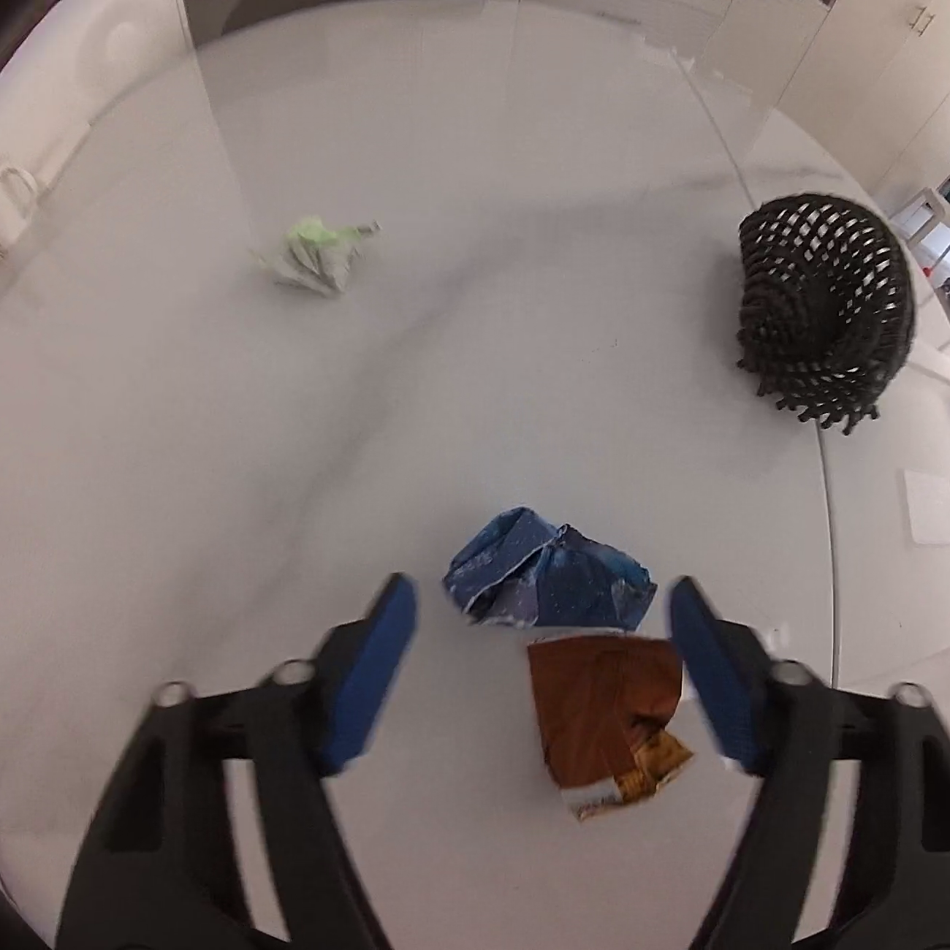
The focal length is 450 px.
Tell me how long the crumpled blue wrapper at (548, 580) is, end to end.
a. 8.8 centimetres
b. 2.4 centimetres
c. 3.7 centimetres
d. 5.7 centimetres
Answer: d. 5.7 centimetres
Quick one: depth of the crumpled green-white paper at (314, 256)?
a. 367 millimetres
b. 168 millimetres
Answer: b. 168 millimetres
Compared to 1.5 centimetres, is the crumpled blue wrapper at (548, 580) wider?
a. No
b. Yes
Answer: b. Yes
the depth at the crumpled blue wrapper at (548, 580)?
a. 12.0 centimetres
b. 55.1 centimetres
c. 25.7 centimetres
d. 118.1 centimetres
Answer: a. 12.0 centimetres
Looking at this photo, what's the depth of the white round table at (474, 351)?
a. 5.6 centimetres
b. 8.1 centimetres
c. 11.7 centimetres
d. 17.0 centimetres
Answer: d. 17.0 centimetres
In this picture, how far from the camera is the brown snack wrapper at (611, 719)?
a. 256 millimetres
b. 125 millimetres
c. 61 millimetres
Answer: b. 125 millimetres
